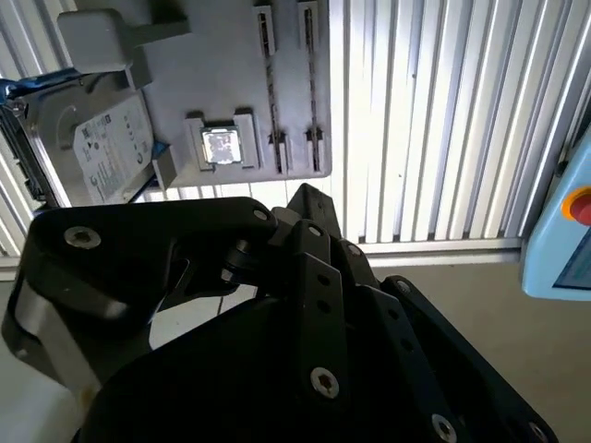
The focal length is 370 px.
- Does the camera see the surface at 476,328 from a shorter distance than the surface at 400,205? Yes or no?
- No.
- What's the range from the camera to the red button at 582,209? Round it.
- 33 cm.
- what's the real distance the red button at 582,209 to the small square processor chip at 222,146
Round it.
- 34 cm.
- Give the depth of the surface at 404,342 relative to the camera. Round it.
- 8 cm.
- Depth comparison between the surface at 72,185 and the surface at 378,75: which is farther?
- The surface at 378,75.
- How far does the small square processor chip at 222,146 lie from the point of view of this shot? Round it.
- 35 cm.
